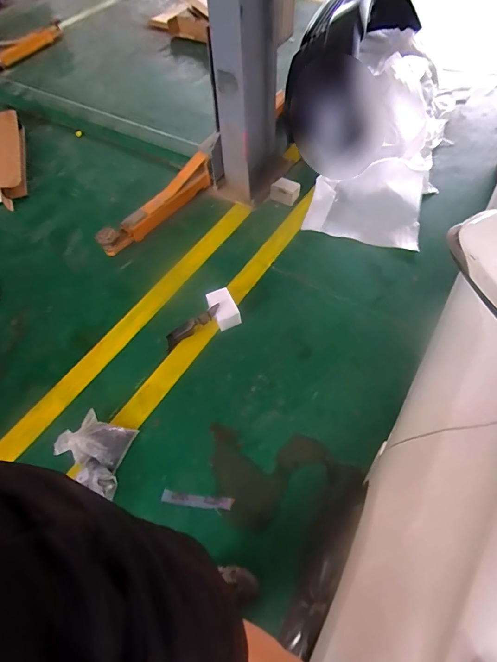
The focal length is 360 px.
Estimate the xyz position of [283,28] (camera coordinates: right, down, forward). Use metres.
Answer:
(0.169, -1.482, 1.779)

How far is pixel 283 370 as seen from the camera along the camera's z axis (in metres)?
1.615

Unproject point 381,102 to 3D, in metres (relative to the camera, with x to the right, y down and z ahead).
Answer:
(0.777, -1.338, 2.123)

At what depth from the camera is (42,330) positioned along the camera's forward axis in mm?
1718

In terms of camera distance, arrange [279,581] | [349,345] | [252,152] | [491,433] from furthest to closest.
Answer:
[252,152] → [349,345] → [279,581] → [491,433]

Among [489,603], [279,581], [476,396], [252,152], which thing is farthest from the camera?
[252,152]

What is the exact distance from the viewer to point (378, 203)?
201.2 centimetres

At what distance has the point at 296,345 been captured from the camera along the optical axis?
166.2 centimetres

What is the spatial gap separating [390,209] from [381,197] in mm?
85

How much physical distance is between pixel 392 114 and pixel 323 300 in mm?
1295

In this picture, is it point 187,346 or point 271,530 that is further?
point 187,346

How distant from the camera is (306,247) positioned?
73.85 inches

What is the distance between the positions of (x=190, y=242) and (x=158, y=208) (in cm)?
25.2

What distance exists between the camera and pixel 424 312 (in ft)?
5.069

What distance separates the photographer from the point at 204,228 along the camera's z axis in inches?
83.42

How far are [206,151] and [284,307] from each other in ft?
3.330

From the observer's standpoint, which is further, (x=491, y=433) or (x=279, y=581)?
(x=279, y=581)

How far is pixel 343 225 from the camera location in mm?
2000

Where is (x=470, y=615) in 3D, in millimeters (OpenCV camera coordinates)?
(284, 364, 465)

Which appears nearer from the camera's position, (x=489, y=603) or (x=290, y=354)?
(x=489, y=603)

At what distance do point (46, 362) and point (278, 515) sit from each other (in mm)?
1294

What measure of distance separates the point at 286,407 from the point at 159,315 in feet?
2.435

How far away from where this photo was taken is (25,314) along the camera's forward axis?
1.673m
